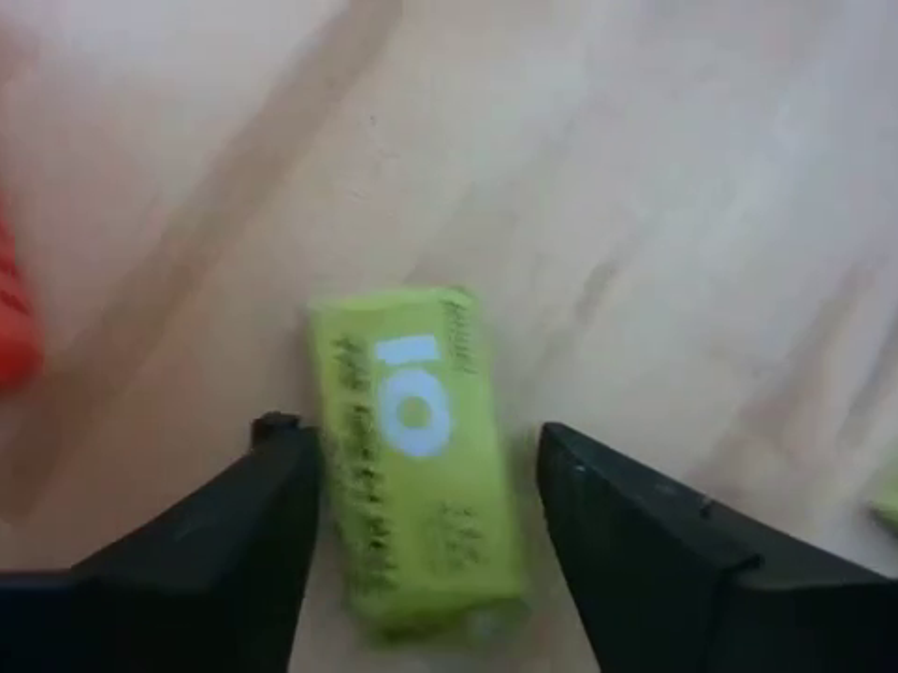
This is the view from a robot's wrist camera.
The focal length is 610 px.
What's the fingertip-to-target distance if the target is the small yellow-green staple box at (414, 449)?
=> It measures 0.4 in.
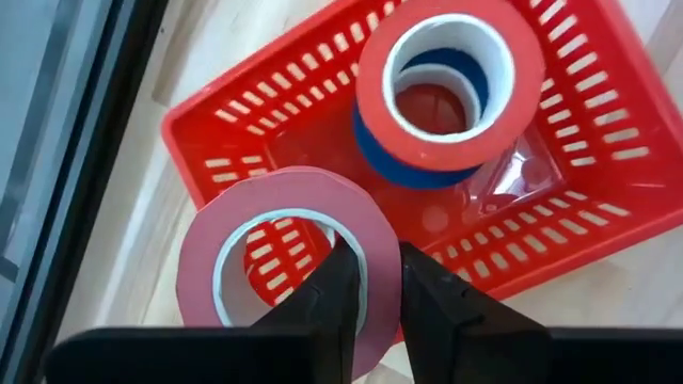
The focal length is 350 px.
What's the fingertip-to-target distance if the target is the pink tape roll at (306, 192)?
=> It measures 1.3 in.
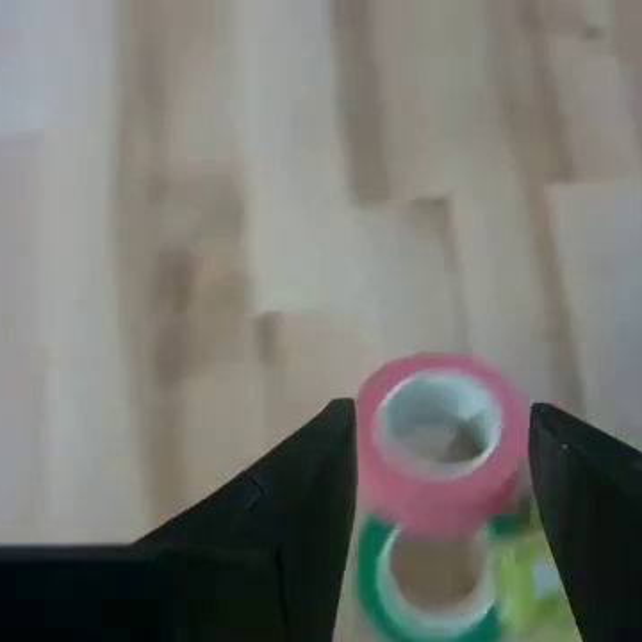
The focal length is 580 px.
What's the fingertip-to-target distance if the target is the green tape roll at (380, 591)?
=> It measures 5.8 in.
